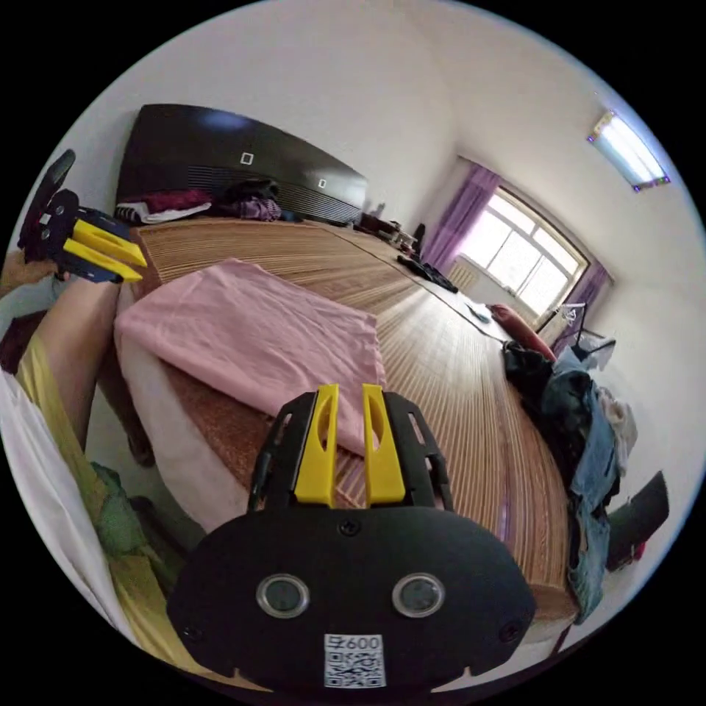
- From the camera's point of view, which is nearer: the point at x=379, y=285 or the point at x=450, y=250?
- the point at x=379, y=285
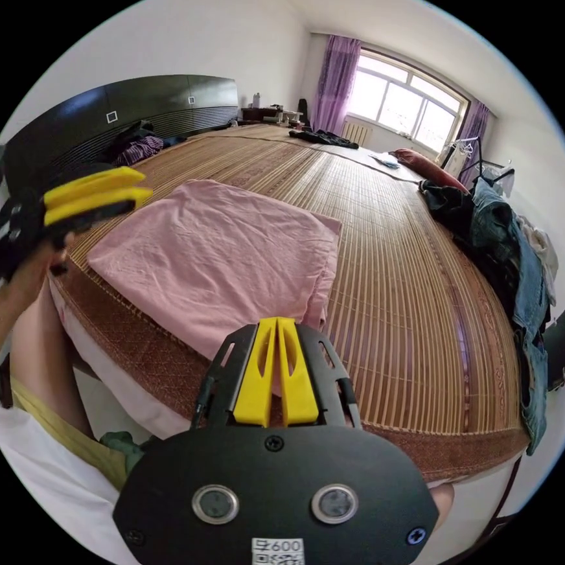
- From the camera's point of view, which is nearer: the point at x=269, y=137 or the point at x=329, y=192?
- the point at x=329, y=192
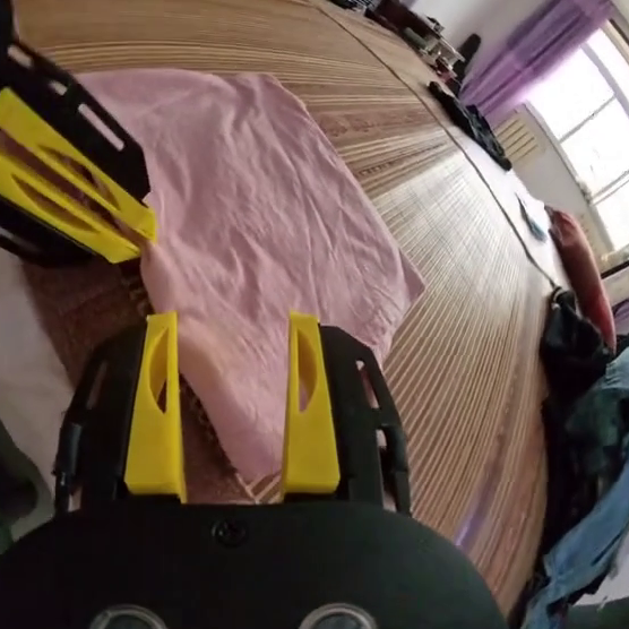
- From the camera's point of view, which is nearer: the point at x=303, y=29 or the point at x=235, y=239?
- the point at x=235, y=239
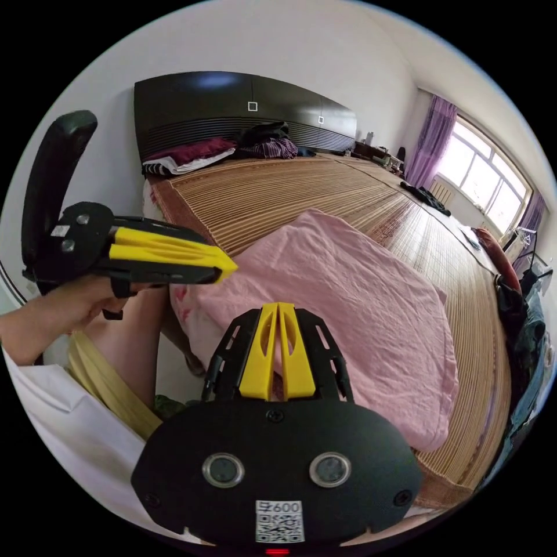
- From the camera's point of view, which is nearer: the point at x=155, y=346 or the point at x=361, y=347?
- the point at x=361, y=347
